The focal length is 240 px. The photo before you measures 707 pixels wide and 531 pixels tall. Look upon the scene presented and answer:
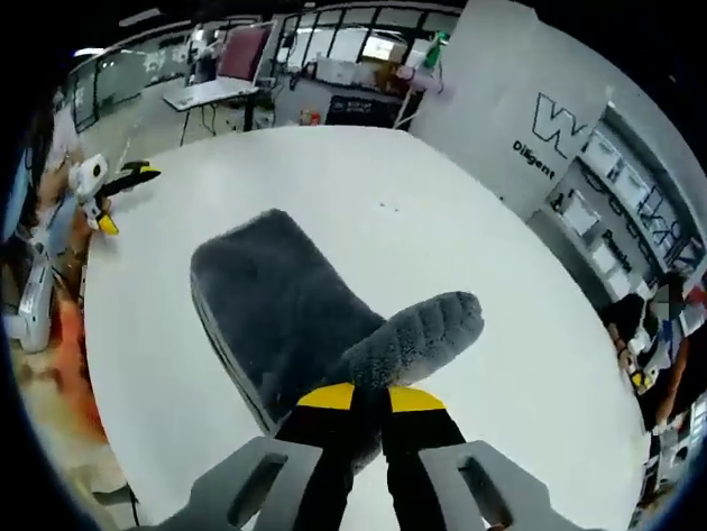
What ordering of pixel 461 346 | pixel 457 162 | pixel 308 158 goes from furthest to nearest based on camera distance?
pixel 457 162, pixel 308 158, pixel 461 346

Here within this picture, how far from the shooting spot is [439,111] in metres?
2.176

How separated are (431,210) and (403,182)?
0.117 metres

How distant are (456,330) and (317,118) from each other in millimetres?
2385

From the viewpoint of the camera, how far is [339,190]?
0.481 m

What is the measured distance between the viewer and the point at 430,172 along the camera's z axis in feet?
2.343

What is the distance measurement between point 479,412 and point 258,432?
0.278 m

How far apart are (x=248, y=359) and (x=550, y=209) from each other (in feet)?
6.768

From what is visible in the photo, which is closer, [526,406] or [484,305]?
[526,406]

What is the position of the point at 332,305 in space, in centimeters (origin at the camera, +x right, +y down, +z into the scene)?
(-2.3, 4.4, 25.9)

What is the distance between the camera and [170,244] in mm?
287

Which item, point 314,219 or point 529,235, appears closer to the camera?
point 314,219

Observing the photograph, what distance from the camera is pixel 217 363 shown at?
8.39 inches

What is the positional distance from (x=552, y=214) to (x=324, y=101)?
85.81 inches

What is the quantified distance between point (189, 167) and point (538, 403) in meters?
0.855

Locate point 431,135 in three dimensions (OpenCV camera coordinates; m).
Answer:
(0.896, -1.553, 2.402)

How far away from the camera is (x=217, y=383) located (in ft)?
0.653

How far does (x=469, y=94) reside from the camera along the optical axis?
6.032 ft

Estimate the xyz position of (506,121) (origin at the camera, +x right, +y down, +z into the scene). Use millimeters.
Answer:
(1534, -1507, 1730)

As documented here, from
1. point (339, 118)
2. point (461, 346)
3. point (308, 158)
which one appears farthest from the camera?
point (339, 118)

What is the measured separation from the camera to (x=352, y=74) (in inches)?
68.18

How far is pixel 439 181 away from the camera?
685mm

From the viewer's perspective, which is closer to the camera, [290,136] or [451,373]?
[451,373]
